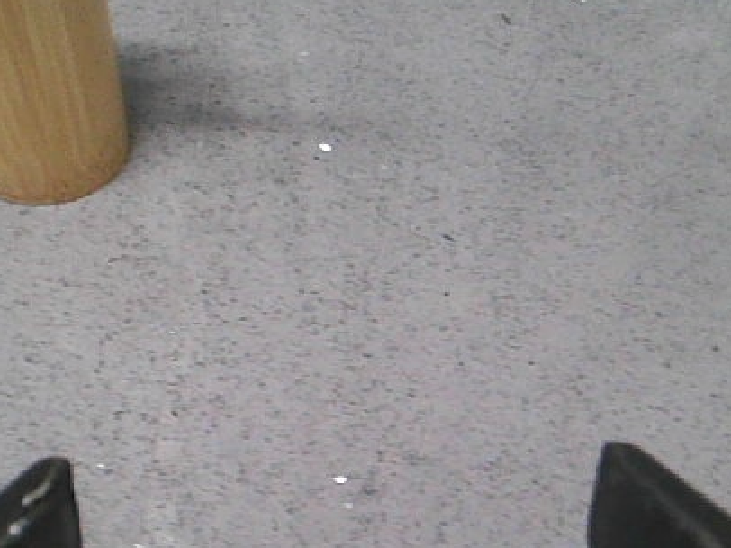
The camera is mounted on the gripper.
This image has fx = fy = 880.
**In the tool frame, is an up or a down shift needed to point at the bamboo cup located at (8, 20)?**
Up.

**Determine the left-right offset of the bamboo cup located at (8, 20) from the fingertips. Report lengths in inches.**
4.9 inches to the left.

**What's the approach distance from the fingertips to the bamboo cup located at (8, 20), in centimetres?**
24.4 centimetres forward.

